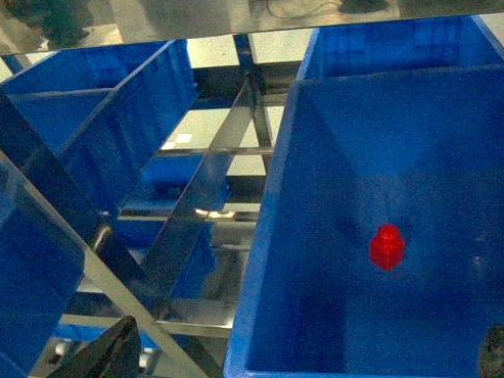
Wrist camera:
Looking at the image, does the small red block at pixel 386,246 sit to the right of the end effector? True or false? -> true
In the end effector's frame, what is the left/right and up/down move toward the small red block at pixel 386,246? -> right by 12.9 centimeters and down by 19.6 centimeters
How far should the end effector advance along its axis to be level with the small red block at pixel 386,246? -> about 36.6 centimeters
